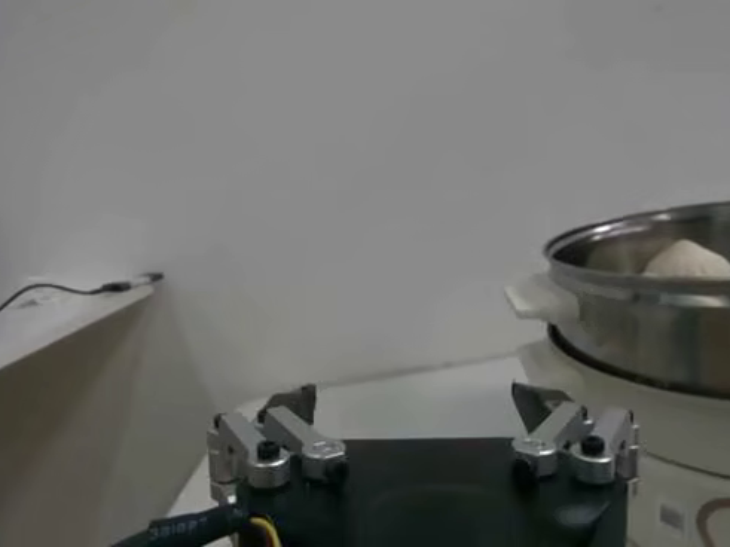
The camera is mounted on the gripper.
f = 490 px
viewer distance to pixel [561, 199]	696 mm
distance camera to pixel [638, 94]	659 mm
depth to pixel [686, 232]	481 mm
Distance (pixel [143, 141], pixel [698, 354])	710 mm
sensor-to-pixel [143, 141] distance	709 mm
pixel [100, 416] observed depth	803 mm
pixel [698, 354] depth from viewpoint	278 mm
